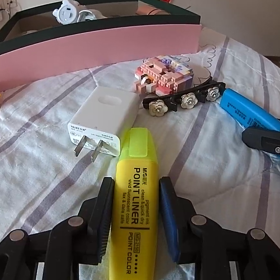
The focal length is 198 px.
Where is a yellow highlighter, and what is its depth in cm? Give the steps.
Location: (136, 204)
Endpoints: (112, 206), (158, 208)
Span in the image = √((158 − 112)² + (208 − 206)²) = 46 px
True span ≈ 2.4 cm
Distance = focal length × true span ÷ span in the image = 198 × 2.4 ÷ 46 = 10.3 cm
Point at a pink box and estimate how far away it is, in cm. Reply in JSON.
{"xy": [94, 47], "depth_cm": 21.0}
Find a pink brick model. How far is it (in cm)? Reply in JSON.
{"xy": [165, 74], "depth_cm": 17.6}
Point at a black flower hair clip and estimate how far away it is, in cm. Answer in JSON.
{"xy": [184, 100], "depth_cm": 16.7}
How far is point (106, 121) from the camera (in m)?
0.129
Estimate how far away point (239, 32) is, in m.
1.616
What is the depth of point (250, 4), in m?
1.402
